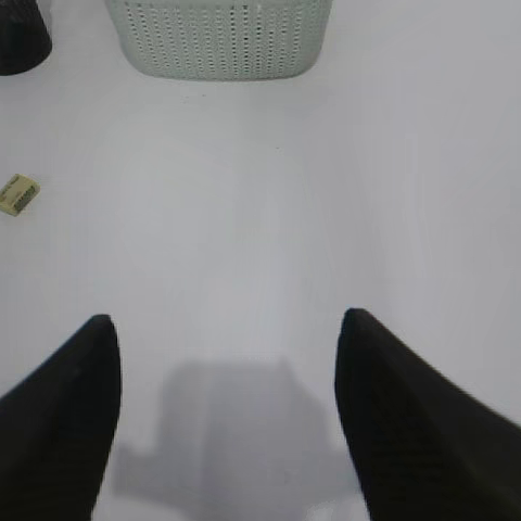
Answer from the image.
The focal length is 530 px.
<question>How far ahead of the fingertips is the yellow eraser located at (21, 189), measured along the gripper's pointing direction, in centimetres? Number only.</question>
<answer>30.6</answer>
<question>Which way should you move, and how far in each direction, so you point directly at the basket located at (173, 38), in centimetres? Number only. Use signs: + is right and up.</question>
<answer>[-4.1, 4.1]</answer>
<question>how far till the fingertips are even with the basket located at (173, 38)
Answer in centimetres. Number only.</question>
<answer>39.4</answer>
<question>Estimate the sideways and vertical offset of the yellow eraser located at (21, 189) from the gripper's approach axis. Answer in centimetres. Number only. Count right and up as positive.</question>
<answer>[-15.9, -6.5]</answer>
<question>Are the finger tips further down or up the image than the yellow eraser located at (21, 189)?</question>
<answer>down</answer>
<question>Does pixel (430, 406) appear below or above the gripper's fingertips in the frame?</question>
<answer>below</answer>
